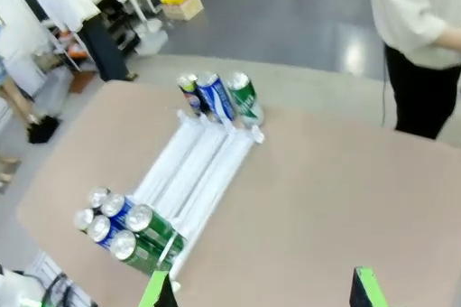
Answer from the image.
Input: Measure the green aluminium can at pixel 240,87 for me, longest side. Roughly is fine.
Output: 13 centimeters
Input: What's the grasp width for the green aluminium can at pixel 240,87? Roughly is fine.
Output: 5 centimeters
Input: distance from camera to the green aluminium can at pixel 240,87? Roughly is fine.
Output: 65 centimeters
